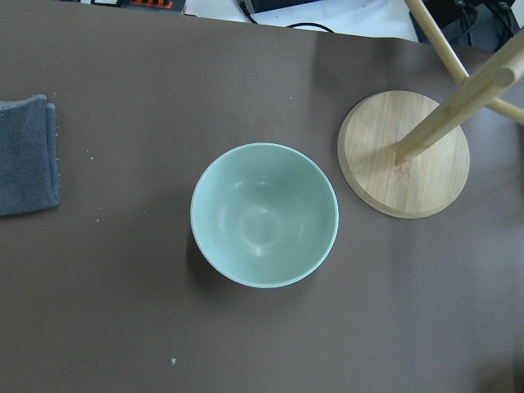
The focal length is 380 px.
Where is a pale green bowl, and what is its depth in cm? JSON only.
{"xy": [264, 208], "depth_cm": 38.9}
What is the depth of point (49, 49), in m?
0.430
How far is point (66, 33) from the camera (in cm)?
43.7
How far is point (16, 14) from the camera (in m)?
0.438
